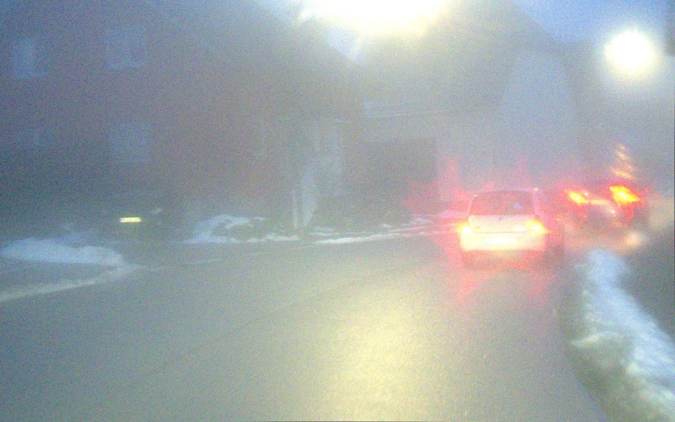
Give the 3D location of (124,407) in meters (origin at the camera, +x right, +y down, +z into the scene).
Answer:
(-1.45, 1.38, 8.31)

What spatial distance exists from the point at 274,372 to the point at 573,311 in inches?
219

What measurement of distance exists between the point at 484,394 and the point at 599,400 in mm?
844

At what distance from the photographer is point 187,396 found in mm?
8747

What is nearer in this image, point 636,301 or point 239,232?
point 636,301

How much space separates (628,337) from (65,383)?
5352 millimetres

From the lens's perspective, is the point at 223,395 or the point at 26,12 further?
the point at 26,12

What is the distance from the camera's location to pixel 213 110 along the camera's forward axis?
35157mm

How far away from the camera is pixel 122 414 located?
798 cm

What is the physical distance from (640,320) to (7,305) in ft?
25.4

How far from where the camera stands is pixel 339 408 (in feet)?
27.3

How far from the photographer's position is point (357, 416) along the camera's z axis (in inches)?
320

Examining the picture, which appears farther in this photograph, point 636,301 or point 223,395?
point 636,301

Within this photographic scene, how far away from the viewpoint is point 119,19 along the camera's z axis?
3626 cm

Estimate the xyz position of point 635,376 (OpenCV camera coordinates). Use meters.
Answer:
(2.22, 1.25, 8.93)

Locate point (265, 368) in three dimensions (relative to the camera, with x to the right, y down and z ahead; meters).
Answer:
(-0.58, 1.34, 10.02)

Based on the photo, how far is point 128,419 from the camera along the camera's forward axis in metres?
7.95

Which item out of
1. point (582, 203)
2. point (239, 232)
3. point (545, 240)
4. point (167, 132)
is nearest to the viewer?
point (545, 240)

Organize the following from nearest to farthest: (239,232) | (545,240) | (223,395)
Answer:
(223,395) < (545,240) < (239,232)

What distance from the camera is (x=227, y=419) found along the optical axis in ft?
26.3

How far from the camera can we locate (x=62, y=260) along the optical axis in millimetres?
21798

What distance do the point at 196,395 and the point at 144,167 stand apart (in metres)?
27.8

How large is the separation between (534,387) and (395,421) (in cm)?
183
